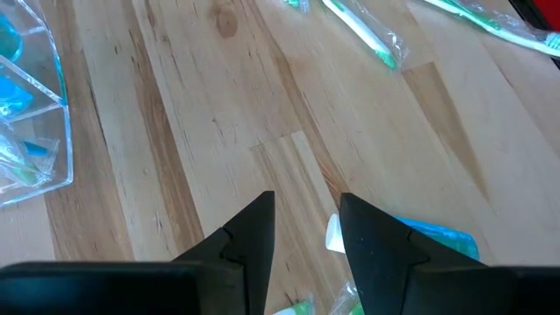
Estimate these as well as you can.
Relative to the gripper, how far over to the left or right is the blue-bristled toothbrush at pixel (x=545, y=44)?
Answer: 21.2 centimetres to the right.
Quick check: fingertips to the blue-bristled toothbrush at pixel (x=545, y=44), along the approach axis, how far?
Answer: 16.2 centimetres.
